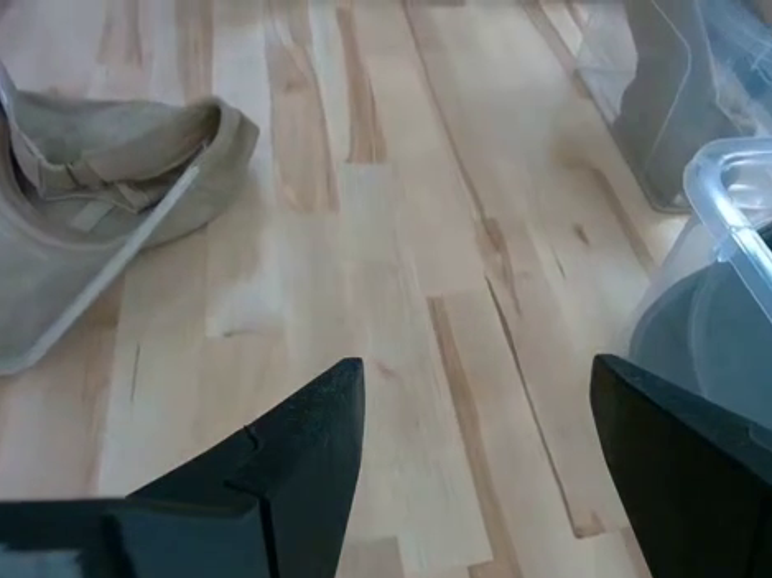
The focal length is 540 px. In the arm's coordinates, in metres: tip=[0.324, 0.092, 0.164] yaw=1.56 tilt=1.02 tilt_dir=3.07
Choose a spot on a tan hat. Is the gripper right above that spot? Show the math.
Tan hat: pixel (66, 181)
Going straight down, the gripper lands at: (426, 566)
Gap right in the image ≈ -0.226 m
Gap up in the image ≈ 0.201 m
Image right, in the arm's axes = (cos(yaw), sin(yaw)) = (cos(1.56), sin(1.56)) = (0.011, 1.000)
Image up, in the arm's axes = (-sin(yaw), cos(yaw)) = (-1.000, 0.011)
Move = gap right × image right + gap up × image up = -0.226 × (0.011, 1.000) + 0.201 × (-1.000, 0.011) = (-0.203, -0.224) m
New position = tip + move = (0.324, 0.092) + (-0.203, -0.224) = (0.121, -0.132) m
Length of the move = √((-0.203)² + (-0.224)²) = 0.302 m
Lined up (within 0.02 m)? 0.302 ≥ 0.02, so no
